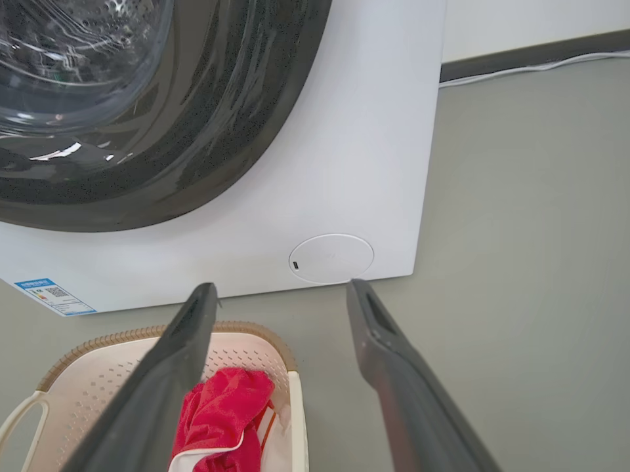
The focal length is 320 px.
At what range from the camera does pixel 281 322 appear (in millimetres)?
467

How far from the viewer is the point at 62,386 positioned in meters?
0.341

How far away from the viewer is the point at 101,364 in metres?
0.341

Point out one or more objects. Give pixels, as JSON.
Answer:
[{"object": "round cap", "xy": [331, 258]}]

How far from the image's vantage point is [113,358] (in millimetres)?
335
